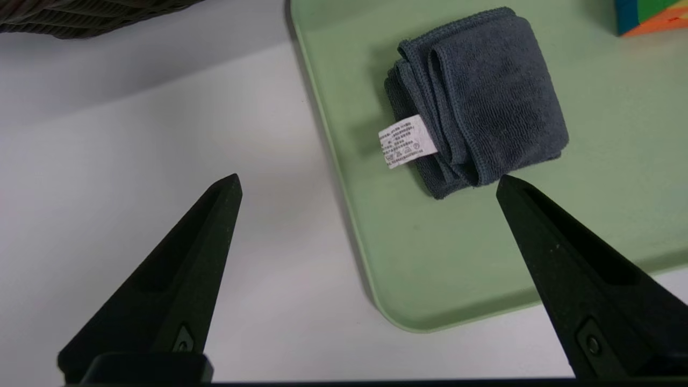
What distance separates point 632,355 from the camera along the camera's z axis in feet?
0.217

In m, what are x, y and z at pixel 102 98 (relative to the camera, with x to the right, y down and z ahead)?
(-0.184, -0.074, 0.263)

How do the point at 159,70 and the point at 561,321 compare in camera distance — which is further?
the point at 159,70

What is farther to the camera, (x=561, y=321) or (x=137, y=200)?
(x=137, y=200)

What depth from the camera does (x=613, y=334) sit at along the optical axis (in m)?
0.071

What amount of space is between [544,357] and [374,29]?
0.862 feet

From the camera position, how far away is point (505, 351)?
246 mm

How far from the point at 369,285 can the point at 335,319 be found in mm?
39

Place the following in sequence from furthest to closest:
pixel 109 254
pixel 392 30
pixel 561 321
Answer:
pixel 109 254
pixel 392 30
pixel 561 321

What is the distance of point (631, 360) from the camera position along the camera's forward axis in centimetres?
6.7

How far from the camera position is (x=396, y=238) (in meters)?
0.247

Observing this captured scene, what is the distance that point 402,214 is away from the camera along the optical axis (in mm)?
247

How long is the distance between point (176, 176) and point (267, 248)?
8.8 cm

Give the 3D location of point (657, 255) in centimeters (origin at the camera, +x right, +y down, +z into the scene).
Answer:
(21.5, 4.1, 23.5)

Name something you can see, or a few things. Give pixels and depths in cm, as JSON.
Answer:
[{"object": "dark towel", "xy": [484, 102], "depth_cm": 20.4}, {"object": "papery-looking tag", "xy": [407, 141], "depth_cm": 21.3}]

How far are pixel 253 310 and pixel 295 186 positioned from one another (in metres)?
0.098

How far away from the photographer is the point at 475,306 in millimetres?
245

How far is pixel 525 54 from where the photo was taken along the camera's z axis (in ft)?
0.659
